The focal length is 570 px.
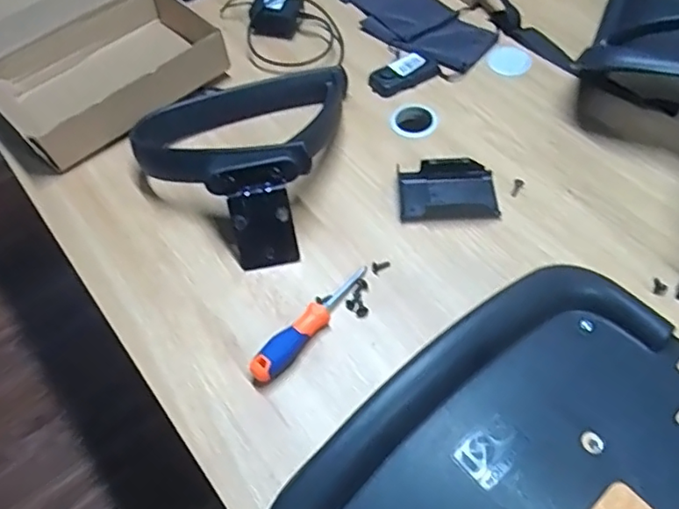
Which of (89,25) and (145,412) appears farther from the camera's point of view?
(145,412)

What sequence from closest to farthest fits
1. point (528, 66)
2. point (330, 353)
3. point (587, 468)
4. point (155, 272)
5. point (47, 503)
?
point (587, 468) → point (330, 353) → point (155, 272) → point (528, 66) → point (47, 503)

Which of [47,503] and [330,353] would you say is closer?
[330,353]

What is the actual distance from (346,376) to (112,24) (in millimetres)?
751

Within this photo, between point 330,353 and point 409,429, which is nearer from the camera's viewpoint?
point 409,429

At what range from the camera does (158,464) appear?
52.88 inches

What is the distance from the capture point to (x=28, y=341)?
1.586m

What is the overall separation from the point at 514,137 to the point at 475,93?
10.6 centimetres

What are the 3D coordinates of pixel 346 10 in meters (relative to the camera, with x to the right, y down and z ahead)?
(0.013, -0.429, 1.009)

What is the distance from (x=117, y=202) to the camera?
0.832 meters

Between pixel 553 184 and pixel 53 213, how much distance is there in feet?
2.290

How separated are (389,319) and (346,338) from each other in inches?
2.18

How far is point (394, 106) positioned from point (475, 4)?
0.959ft

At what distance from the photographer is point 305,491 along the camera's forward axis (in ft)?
1.564

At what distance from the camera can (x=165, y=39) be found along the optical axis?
1.032 meters

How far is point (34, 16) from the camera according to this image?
107.8cm

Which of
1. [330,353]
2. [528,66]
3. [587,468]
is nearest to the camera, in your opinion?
[587,468]

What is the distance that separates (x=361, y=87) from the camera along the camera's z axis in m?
0.891

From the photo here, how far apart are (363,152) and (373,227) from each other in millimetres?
130

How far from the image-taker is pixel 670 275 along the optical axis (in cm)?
67.3

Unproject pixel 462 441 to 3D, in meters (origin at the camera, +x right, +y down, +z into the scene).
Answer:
(0.106, 0.162, 0.496)

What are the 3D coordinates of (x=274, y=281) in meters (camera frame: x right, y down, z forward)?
(-0.081, 0.033, 0.710)

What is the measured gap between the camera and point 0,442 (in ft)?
4.655
